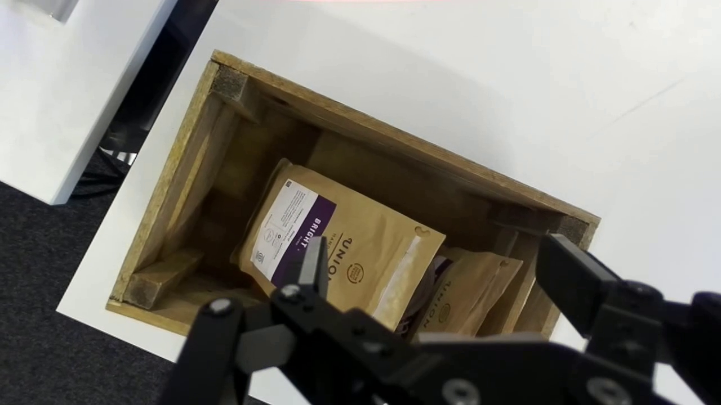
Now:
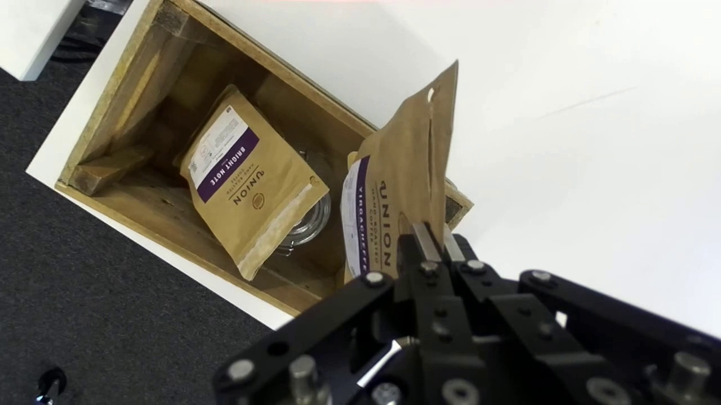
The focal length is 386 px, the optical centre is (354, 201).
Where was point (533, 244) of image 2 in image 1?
[645, 267]
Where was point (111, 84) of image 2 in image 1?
[167, 168]
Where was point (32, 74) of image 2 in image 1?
[63, 196]
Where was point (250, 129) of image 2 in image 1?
[321, 197]
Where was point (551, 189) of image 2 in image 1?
[645, 200]
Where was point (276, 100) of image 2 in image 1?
[330, 167]
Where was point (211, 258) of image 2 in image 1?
hidden
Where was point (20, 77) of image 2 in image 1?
[50, 201]
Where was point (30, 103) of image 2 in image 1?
[40, 256]
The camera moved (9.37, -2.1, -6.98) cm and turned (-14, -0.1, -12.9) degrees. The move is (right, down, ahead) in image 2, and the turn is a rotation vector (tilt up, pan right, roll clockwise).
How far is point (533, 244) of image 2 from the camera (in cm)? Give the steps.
Match in image 1: (645, 267)
Lens distortion: small
With the camera's turn undone = (645, 267) rotated by (14, 0.1, 12.9) degrees = (626, 234)
Parallax in x = 626 - 533 = 93 px
Pixels from centre = 626 - 354 = 272 px
Depth = (focal length × move right - pixels from centre × move ahead) / parallax = (386 × 9.37 - 272 × (-6.98)) / 93 = (3616.82 - (-1898.56)) / 93 = 5515.38 / 93 = 59.3 cm
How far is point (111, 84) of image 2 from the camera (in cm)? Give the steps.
Match in image 1: (167, 168)
Lens distortion: small
With the camera's turn undone = (167, 168) rotated by (14, 0.1, 12.9) degrees = (179, 25)
Parallax in x = 179 - 111 = 68 px
Pixels from centre = 179 - 354 = -175 px
Depth = (focal length × move right - pixels from centre × move ahead) / parallax = (386 × 9.37 - (-175) × (-6.98)) / 68 = (3616.82 - 1221.5) / 68 = 2395.32 / 68 = 35.2 cm
